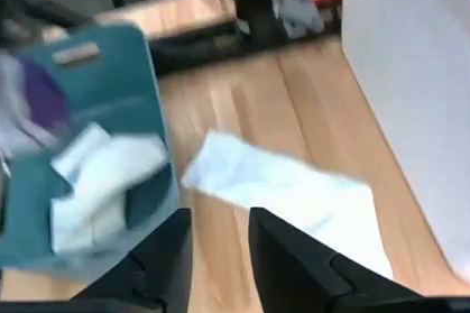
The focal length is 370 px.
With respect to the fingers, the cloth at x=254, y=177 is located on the right.
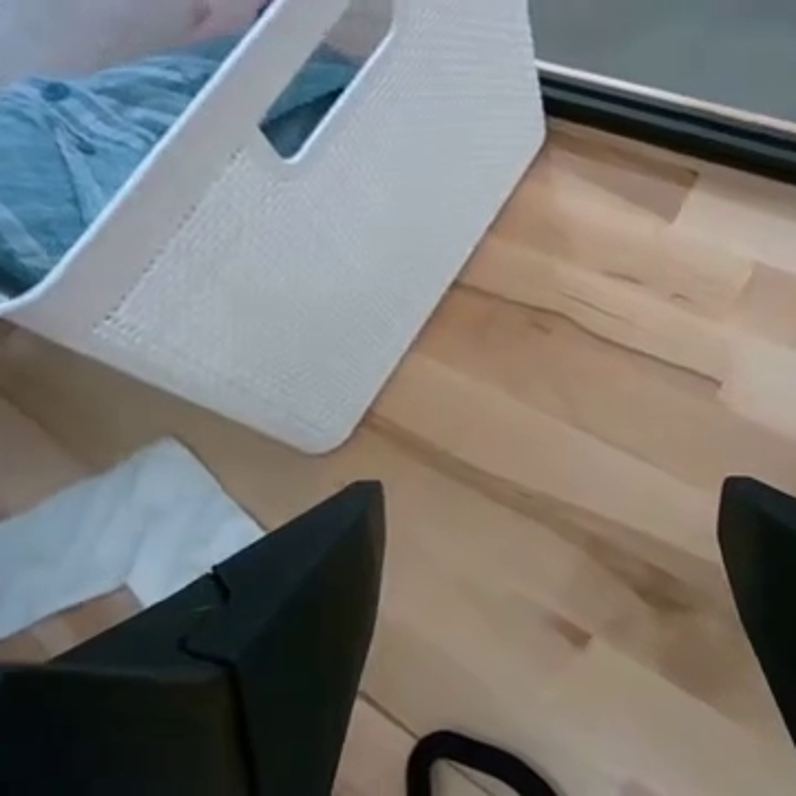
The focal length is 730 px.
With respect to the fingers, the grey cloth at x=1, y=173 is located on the left.
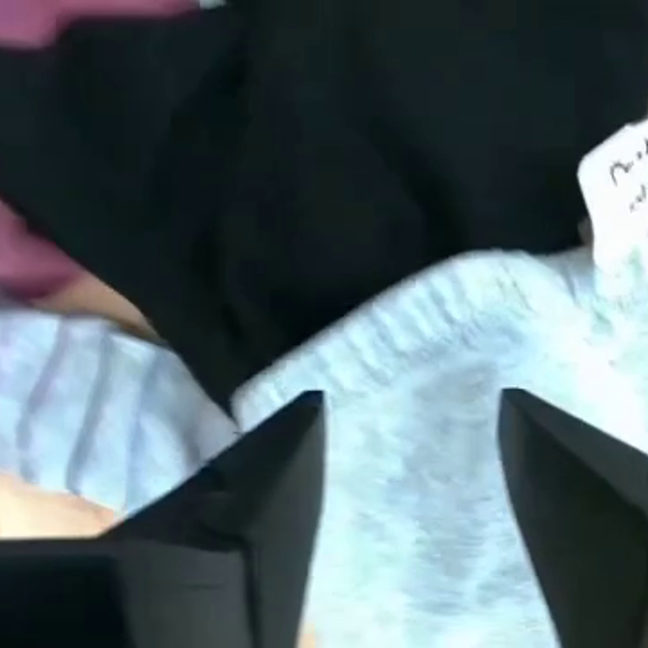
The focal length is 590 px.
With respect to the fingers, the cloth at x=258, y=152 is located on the left.
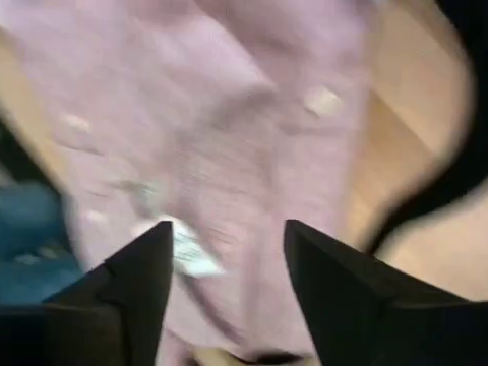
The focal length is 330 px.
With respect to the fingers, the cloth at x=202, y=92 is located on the left.
